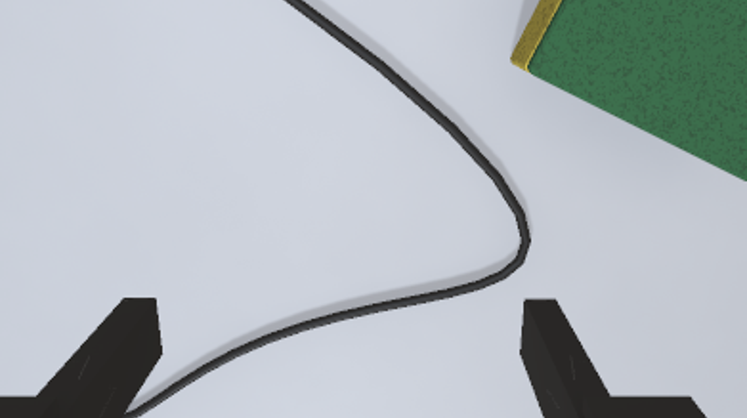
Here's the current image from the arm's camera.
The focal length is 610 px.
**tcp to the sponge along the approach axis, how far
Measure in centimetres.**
~7.5 cm

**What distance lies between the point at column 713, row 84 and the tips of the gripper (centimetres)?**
~14.4 cm

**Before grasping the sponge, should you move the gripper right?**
yes

